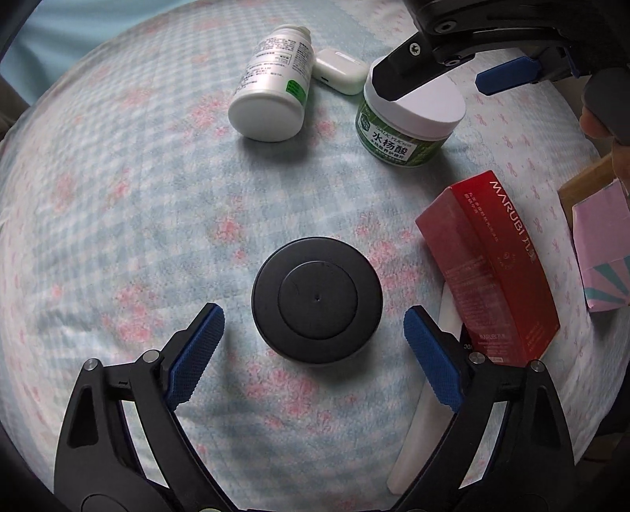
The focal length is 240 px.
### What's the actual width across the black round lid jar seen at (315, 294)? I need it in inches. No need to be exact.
2 inches

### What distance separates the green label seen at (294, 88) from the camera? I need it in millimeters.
127 millimeters

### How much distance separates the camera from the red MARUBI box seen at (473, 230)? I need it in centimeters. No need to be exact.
9 centimeters

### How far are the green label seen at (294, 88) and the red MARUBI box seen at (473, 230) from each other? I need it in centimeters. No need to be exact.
13 centimeters

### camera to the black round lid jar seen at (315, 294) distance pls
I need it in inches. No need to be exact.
3 inches

